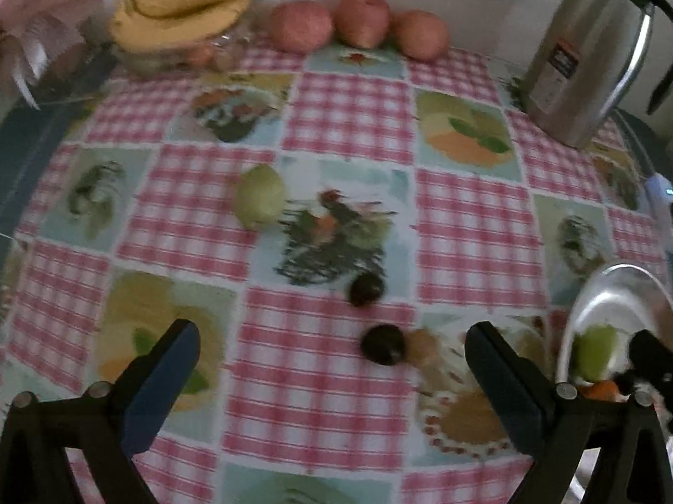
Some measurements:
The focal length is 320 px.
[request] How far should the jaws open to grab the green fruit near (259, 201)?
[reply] I'd estimate 4 cm.
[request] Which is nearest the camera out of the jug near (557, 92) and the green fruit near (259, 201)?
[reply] Pretty sure it's the green fruit.
